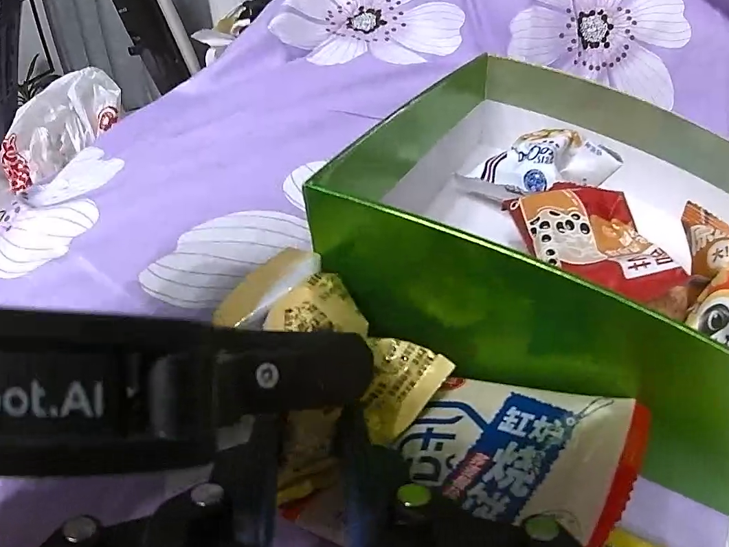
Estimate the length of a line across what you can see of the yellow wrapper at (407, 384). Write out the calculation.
True size ≈ 2.7 cm
Edges: (402, 432), (413, 344)
Size in the image = sqrt((413 - 402)^2 + (432 - 344)^2) = 89 px
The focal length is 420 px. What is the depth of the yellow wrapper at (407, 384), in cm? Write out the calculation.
Distance = focal length * true size / size in the image = 420 * 2.7 / 89 = 12.7 cm
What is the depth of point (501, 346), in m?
0.119
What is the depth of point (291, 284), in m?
0.127
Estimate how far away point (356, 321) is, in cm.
12.3
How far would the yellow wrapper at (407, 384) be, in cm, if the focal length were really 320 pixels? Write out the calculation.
Distance = focal length * true size / size in the image = 320 * 2.7 / 89 = 9.7 cm
